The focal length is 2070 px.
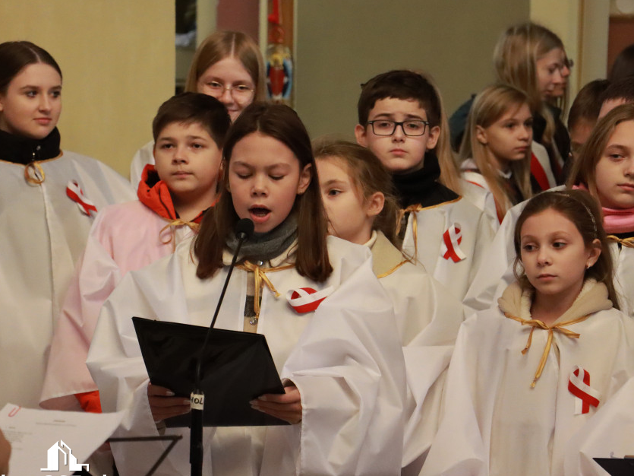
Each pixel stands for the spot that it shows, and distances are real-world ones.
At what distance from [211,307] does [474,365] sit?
1315 millimetres

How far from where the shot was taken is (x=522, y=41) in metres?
12.6

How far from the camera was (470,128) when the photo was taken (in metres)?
11.3

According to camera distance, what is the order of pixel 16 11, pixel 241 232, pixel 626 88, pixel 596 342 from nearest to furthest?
1. pixel 241 232
2. pixel 596 342
3. pixel 626 88
4. pixel 16 11

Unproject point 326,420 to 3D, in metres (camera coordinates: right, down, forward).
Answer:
(0.03, 0.54, 6.13)

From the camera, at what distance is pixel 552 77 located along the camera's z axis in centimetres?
1267

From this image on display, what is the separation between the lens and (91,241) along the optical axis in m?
8.45

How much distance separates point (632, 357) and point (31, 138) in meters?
3.59

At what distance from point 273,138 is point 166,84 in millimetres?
5736

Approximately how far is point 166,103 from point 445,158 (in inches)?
77.5

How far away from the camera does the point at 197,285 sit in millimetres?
6728

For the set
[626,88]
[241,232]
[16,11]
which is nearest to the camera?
[241,232]

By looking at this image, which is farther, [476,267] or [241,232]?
[476,267]

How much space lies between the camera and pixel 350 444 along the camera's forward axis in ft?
20.2

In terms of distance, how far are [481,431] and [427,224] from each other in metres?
2.29

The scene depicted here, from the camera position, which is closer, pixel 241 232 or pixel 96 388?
pixel 241 232

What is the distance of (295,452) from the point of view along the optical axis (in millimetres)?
6240

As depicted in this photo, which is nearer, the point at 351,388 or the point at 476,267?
the point at 351,388

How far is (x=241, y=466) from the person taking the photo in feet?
21.1

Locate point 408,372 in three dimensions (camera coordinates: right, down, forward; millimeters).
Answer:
(334, 495, 7578)

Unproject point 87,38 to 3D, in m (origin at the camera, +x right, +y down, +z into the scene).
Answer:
(-1.31, -1.14, 11.84)

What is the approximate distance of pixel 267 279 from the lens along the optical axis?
6684mm

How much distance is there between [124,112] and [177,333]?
6891mm
